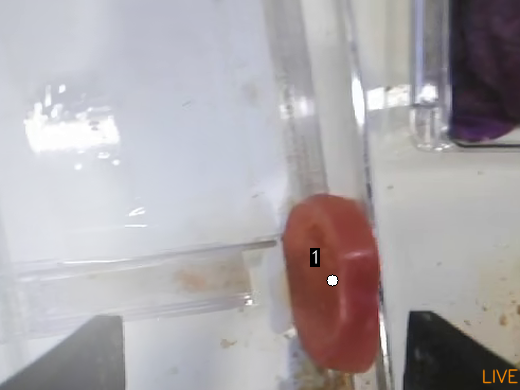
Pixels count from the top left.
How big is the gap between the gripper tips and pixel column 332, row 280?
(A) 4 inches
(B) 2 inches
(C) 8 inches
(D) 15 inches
(A) 4 inches
